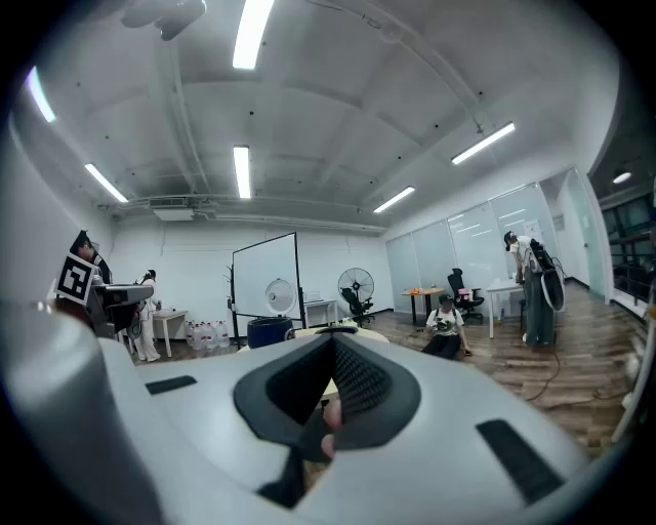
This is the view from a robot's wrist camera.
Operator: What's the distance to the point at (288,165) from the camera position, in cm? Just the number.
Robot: 306
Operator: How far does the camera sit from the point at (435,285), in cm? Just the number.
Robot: 297
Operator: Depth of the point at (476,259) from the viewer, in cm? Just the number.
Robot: 262
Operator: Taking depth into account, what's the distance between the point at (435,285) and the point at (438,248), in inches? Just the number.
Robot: 42
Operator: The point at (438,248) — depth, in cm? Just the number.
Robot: 345
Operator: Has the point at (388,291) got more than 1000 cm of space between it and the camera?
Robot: No
